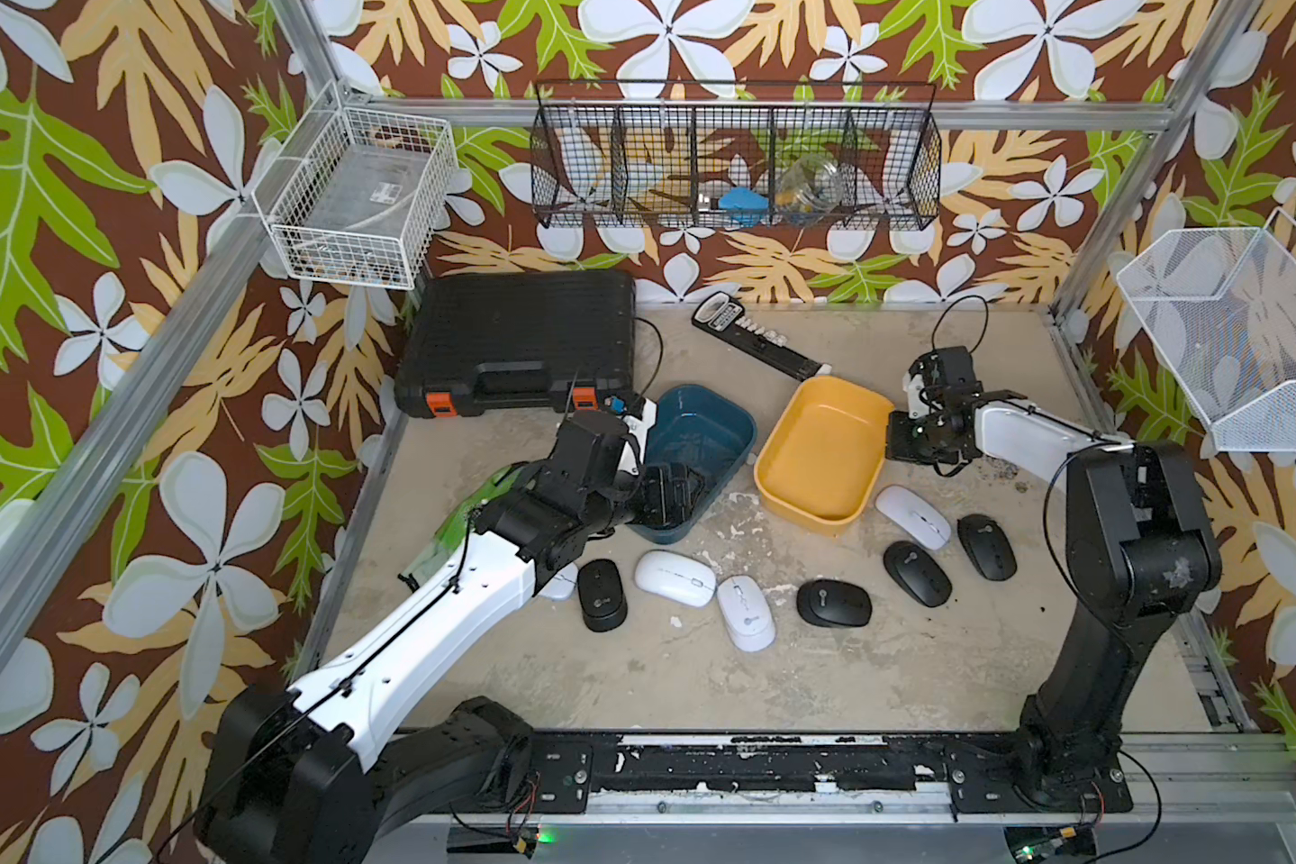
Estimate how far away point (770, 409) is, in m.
1.070
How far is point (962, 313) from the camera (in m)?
1.233
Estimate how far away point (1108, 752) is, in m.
0.650
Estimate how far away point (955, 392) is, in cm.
80.9
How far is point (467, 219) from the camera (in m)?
1.119
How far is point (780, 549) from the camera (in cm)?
93.2
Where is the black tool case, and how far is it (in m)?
(490, 339), 1.089 m
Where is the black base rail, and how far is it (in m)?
(978, 773), 0.752 m
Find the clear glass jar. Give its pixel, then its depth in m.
(809, 194), 0.891 m
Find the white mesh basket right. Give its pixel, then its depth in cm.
(1256, 330), 82.1 cm
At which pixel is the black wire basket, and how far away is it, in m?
(668, 154), 0.988 m
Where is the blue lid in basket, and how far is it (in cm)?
(747, 207), 95.4 cm
